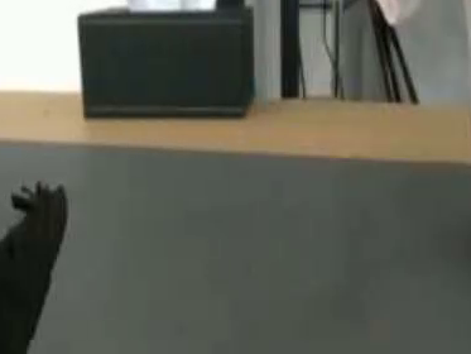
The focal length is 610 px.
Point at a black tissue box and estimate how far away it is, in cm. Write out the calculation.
Pixel: (149, 65)
Endpoints: (81, 64), (253, 61)
Apparent size = sqrt((253 - 81)**2 + (64 - 61)**2) = 172 px
Actual size ~ 20.9 cm
Distance = focal length * actual size / apparent size = 610 * 20.9 / 172 = 74.1 cm
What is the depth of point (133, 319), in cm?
34.1
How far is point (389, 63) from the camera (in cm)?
254.2
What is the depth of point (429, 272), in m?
0.381
